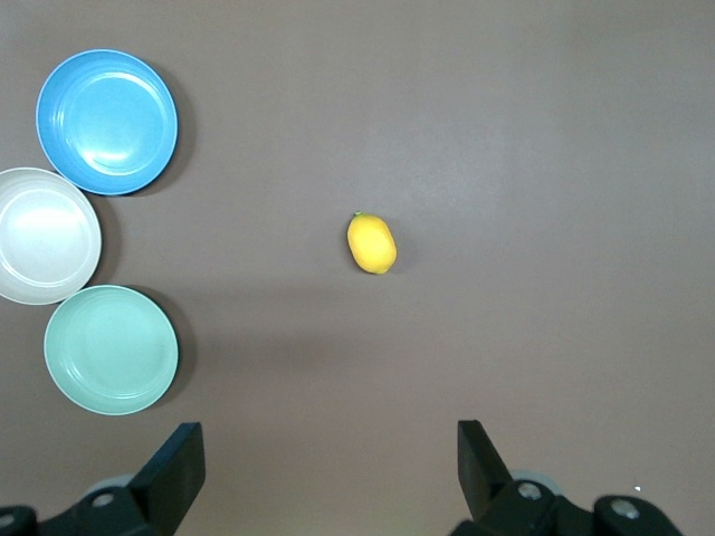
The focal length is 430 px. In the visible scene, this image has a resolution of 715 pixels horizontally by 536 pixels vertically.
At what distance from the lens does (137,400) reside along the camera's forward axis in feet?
2.156

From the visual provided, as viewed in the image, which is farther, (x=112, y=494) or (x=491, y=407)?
(x=491, y=407)

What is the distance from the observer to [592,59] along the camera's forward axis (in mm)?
610

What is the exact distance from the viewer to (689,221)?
2.081 ft

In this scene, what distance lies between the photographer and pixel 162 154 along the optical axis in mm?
613

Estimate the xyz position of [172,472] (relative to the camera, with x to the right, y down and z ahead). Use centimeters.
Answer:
(-5.4, 5.8, 12.3)

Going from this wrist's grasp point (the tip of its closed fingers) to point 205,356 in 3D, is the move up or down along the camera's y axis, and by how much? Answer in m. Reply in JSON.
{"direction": "down", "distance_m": 0.074}

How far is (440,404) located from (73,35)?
2.503 ft

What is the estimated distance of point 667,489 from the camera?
681 mm

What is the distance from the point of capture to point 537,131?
62.2 cm

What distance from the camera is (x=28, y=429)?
0.677m

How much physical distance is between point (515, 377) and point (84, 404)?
660 millimetres

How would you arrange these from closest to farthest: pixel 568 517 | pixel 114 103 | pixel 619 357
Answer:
pixel 568 517 < pixel 114 103 < pixel 619 357

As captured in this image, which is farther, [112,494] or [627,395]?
[627,395]

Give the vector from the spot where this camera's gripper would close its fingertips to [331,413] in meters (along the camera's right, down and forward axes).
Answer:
(-0.034, 0.164, 0.507)

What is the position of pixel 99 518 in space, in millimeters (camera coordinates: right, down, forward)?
(-58, 56, 96)

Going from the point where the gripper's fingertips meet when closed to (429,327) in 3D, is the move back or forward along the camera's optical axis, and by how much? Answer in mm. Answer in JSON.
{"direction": "forward", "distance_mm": 491}

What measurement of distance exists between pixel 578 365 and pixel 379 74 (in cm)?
52.8

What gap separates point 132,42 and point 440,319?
600 mm

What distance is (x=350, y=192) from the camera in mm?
633

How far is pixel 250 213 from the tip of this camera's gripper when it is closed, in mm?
517

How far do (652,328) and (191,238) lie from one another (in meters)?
0.710

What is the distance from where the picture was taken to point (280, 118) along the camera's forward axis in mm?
622

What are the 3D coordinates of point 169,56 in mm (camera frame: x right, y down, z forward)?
(-273, -305, 612)

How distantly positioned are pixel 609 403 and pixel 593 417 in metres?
0.032

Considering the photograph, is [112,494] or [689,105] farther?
[689,105]

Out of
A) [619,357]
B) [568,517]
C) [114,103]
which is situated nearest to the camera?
[568,517]
